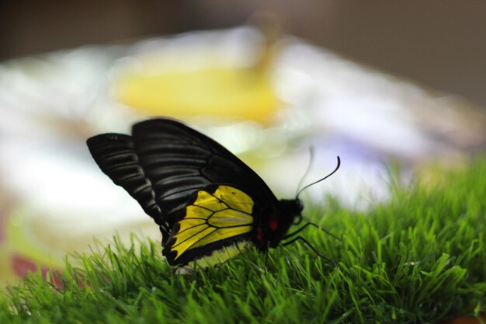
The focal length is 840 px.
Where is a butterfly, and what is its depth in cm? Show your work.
Position in the image: (196, 193)
Edge pixels: (94, 137), (317, 253)
Apparent size = sqrt((317 - 94)^2 + (253 - 137)^2) = 251 px
Actual size ≈ 8.3 cm
Distance from the camera = focal length * actual size / apparent size = 840 * 8.3 / 251 = 27.8 cm
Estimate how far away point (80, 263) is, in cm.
30.0
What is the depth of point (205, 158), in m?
0.272
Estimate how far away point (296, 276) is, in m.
0.282
